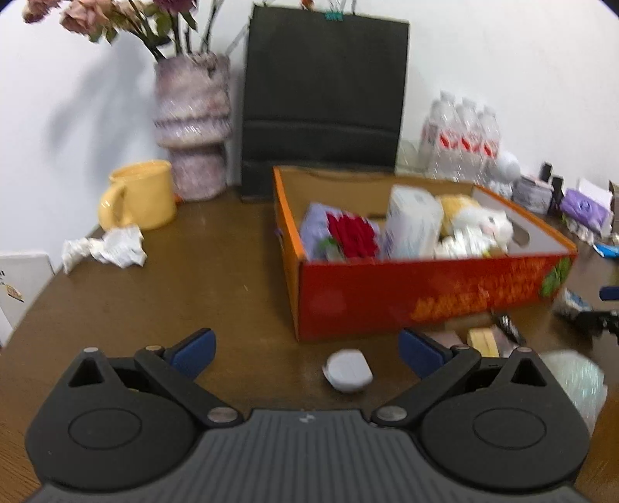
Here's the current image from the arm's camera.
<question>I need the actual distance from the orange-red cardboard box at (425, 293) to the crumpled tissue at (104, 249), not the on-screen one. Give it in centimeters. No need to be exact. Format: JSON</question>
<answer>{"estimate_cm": 33}</answer>
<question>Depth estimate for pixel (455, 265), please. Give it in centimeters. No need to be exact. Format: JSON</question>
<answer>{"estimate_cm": 19}</answer>
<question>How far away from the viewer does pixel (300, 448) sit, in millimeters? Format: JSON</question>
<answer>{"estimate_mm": 49}</answer>
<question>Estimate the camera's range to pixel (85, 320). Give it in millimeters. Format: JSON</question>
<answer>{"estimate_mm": 202}</answer>
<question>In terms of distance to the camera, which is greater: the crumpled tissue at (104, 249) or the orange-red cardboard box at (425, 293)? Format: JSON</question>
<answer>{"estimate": "crumpled tissue"}</answer>
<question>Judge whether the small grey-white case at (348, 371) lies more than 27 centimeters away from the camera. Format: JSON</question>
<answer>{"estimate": false}</answer>
